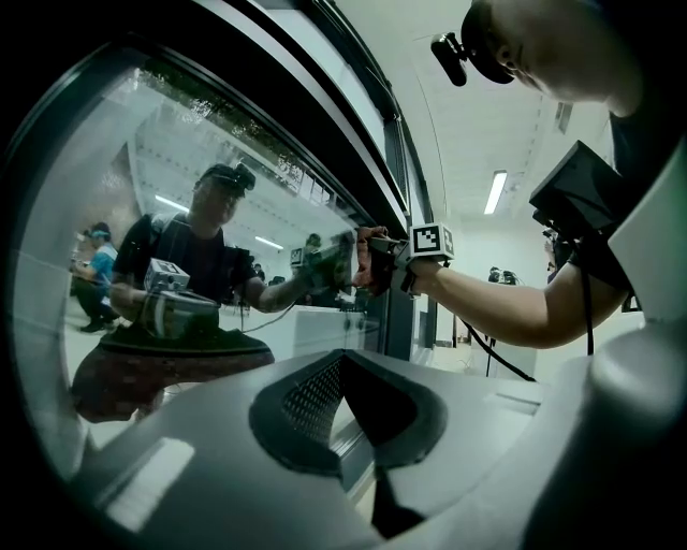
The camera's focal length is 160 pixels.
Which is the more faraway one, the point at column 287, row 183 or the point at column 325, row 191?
point at column 325, row 191

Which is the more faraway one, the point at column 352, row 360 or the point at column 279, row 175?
point at column 279, row 175

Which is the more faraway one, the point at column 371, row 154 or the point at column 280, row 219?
point at column 371, row 154

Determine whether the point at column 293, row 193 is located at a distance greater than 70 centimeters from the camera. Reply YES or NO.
NO

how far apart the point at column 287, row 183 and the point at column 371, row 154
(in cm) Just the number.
23

